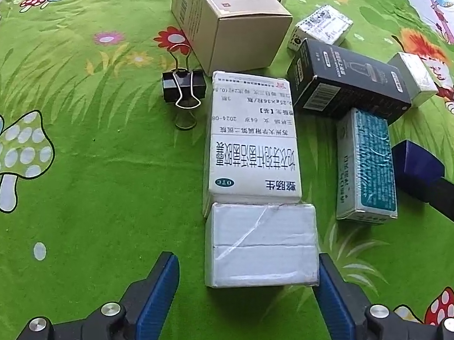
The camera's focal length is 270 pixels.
the plain white rectangular carton at (256, 246)-the black binder clip at (183, 85) closer to camera ... The plain white rectangular carton.
the plain white rectangular carton at (256, 246) - width ... 3.2 centimeters.
